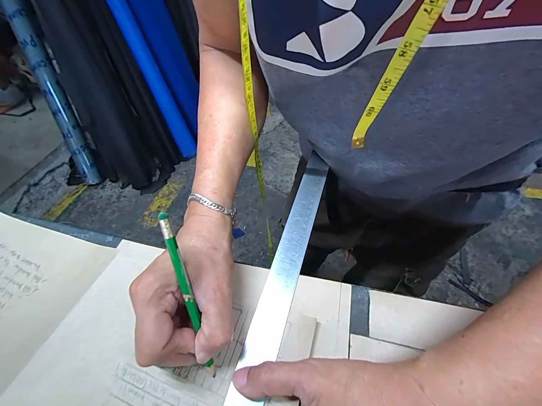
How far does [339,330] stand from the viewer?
215mm

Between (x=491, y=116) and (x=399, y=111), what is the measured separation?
0.074 m

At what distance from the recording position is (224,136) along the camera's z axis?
0.267m

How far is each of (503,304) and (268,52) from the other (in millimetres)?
263

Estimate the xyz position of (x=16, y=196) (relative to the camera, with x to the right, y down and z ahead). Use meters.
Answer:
(-1.536, -0.039, 1.485)

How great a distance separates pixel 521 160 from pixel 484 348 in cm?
24.4

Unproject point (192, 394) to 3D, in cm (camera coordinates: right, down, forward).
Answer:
(-6.4, 15.4, 19.9)

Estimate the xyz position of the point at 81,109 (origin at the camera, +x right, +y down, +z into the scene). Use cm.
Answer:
(-119.8, -59.2, 155.8)

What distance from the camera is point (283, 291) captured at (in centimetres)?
24.1

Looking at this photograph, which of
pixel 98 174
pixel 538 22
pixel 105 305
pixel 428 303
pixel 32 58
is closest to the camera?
pixel 538 22

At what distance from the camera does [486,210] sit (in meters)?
0.338

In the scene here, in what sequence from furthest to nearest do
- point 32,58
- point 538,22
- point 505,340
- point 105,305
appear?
point 32,58
point 105,305
point 538,22
point 505,340

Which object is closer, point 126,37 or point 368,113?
point 368,113

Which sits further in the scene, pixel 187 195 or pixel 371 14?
pixel 187 195

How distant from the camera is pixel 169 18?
1651mm

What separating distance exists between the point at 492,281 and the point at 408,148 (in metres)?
1.218

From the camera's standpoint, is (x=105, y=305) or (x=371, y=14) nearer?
(x=371, y=14)

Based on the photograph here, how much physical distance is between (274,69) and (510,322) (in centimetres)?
26.4

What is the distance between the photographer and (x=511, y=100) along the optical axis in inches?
7.97

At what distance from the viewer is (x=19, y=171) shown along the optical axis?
1497 millimetres

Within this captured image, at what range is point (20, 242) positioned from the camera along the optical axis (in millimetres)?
311

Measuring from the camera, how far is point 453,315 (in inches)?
8.23
